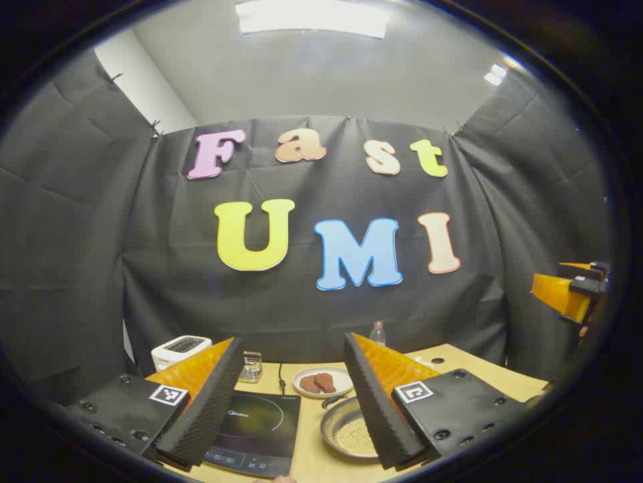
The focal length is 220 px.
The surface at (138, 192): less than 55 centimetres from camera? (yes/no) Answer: No.
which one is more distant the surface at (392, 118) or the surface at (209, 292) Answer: surface at (392, 118)
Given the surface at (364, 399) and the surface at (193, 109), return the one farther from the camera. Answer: surface at (193, 109)
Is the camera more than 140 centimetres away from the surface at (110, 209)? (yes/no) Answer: No.
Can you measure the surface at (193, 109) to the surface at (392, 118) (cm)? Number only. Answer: 246.6
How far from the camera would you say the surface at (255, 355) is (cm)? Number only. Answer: 64.9
